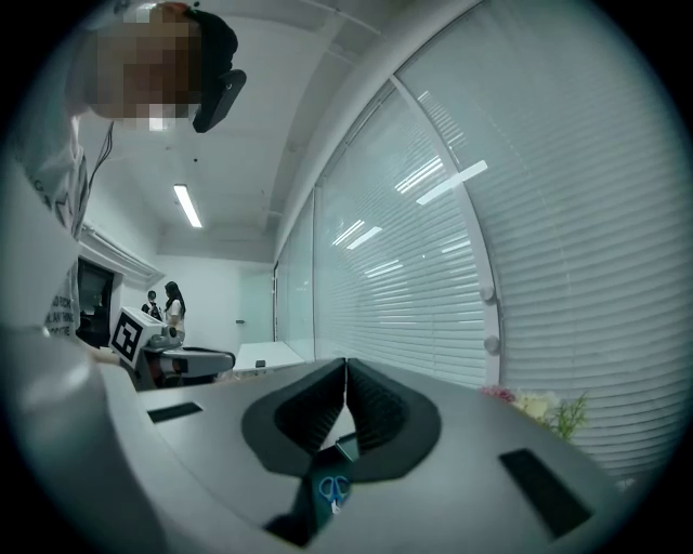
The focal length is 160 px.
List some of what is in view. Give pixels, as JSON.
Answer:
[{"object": "scissors", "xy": [332, 488]}]

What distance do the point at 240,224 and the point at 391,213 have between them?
168.68 inches

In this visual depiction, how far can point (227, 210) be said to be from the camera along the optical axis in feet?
9.785

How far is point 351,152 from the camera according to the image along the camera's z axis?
911mm

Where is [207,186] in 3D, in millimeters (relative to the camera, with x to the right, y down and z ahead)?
(-2607, -1668, 2213)

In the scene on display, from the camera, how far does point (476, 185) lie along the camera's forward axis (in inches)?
12.66

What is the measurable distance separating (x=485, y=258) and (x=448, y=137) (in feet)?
1.327

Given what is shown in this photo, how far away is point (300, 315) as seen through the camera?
151.8 centimetres

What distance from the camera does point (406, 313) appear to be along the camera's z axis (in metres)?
0.507

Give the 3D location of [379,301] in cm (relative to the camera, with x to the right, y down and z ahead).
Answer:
(11.9, 9.5, 62.0)

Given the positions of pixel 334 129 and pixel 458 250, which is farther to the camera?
pixel 334 129

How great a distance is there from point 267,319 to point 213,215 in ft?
9.125

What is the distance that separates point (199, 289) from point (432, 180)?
4.576 meters

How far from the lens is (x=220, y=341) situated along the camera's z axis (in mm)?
2986

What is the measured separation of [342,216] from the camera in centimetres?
93.3

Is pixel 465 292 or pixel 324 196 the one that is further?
pixel 324 196

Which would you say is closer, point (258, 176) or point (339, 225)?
point (339, 225)

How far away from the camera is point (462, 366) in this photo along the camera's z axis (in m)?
0.331
